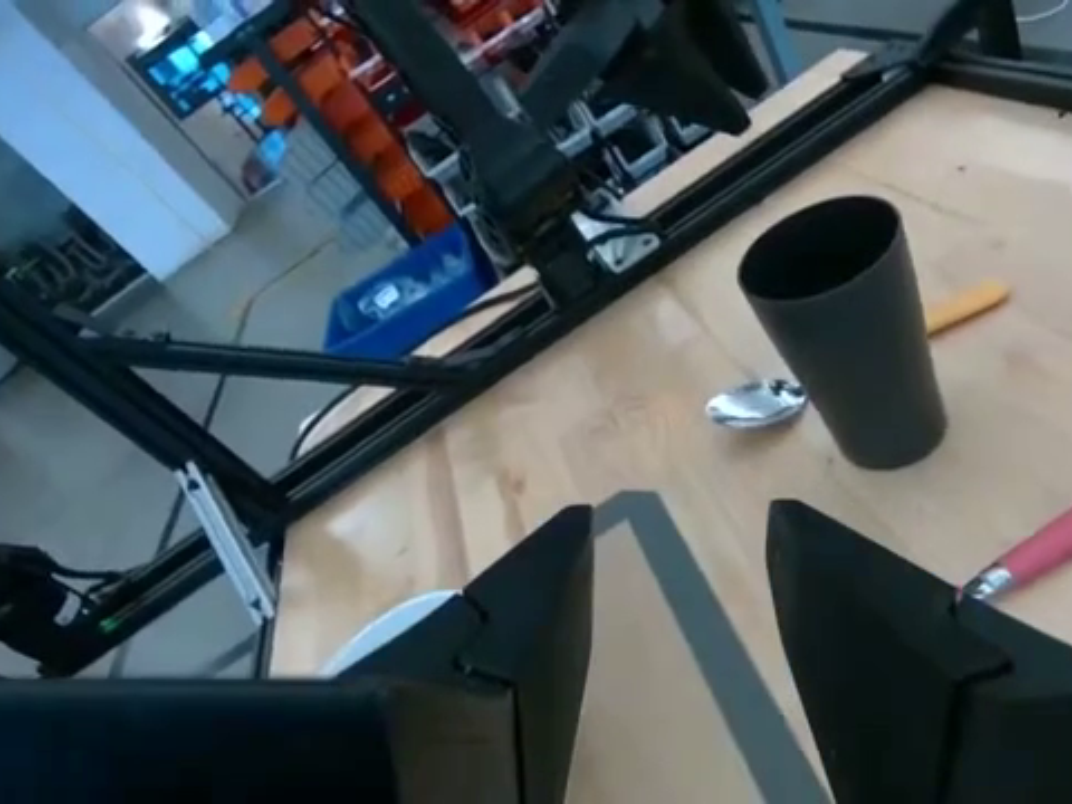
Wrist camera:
A hand reaching in from which edge of the photo is more likely to knock the black cup, left or right? Answer in JSON.
Answer: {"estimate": "right"}
If the black cup were shoved to the left across the picture, would it head toward the edge or the middle? Answer in JSON.
Answer: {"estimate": "the middle"}
